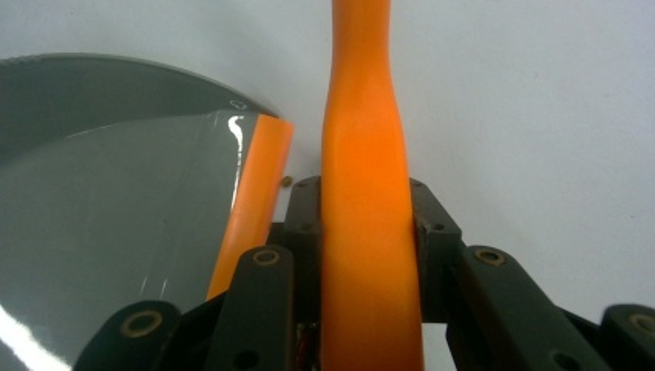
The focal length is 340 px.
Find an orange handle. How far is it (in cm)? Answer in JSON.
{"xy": [369, 291], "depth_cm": 7.5}
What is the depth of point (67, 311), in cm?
13.7
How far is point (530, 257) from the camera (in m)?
0.14
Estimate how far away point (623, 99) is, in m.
0.17
